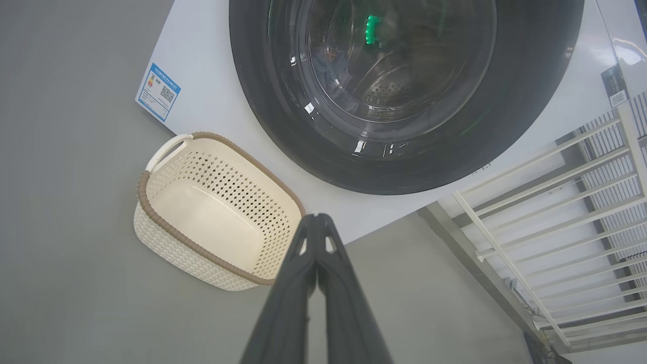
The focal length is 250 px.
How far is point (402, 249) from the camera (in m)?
1.078
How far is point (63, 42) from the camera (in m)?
0.471
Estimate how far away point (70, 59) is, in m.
0.465
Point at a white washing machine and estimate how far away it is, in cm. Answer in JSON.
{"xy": [382, 96], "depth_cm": 44.4}
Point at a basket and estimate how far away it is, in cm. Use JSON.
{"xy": [219, 213], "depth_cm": 53.8}
